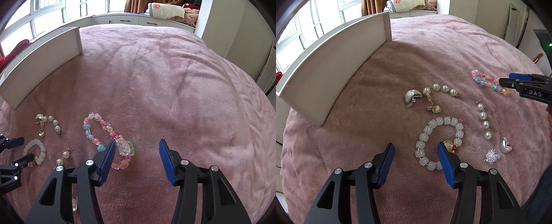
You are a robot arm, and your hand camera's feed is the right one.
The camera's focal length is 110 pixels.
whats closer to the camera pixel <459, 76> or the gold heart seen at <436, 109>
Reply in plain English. The gold heart seen at <436, 109>, by the look of it.
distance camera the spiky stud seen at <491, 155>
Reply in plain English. Roughly 4.3 inches.
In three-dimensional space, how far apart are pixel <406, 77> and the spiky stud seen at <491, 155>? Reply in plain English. It comes to 6.9 inches.
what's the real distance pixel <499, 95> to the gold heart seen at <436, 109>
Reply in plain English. About 5.3 inches.
